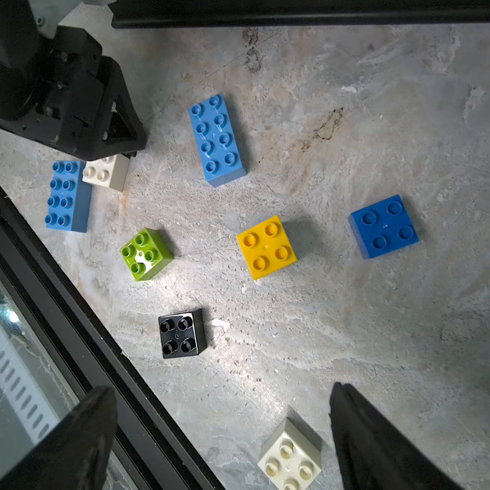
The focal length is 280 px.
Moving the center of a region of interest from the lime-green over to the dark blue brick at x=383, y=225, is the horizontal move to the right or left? right
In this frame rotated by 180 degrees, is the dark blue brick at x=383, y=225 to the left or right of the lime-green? left
